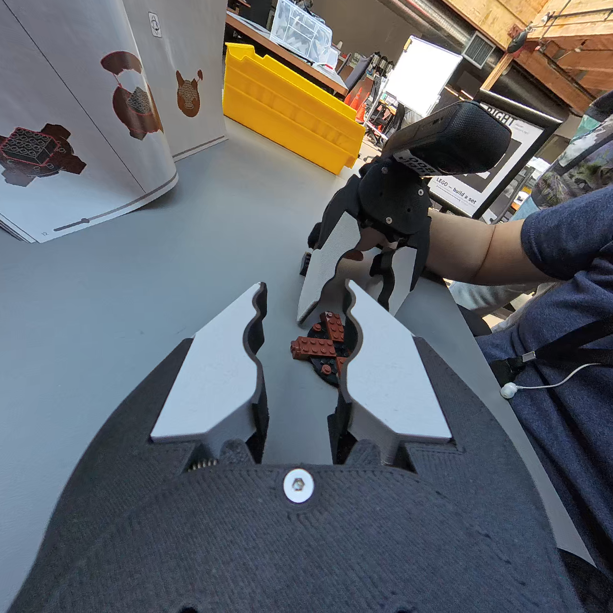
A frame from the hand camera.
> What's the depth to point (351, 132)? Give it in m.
0.510 m.
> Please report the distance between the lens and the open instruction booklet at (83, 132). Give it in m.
0.203 m.
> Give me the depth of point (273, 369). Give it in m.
0.191 m.
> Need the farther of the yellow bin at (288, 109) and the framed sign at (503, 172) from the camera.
The framed sign.
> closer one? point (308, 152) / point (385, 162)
Point (385, 162).
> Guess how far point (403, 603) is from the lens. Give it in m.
0.037 m.
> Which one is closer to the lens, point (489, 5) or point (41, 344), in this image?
Point (41, 344).
